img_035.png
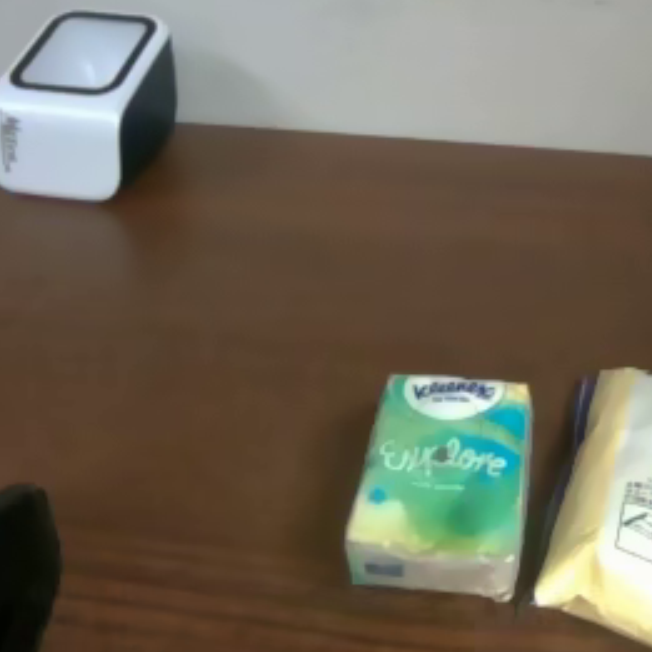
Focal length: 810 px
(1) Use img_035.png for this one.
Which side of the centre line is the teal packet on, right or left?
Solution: Right.
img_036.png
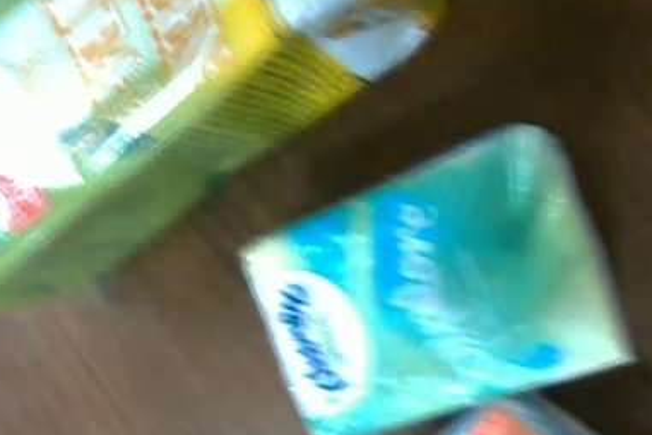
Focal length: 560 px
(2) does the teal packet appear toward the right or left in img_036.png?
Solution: Right.
